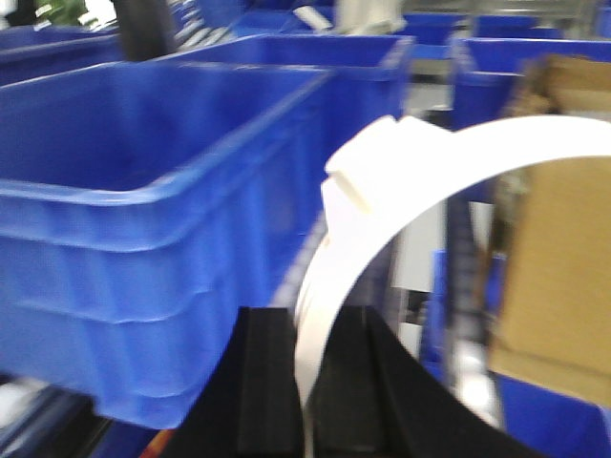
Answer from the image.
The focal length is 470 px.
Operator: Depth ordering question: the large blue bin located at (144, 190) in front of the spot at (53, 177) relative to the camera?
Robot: yes
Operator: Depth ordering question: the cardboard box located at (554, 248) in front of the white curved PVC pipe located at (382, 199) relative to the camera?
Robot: no
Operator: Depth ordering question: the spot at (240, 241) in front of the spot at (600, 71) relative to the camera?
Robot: yes
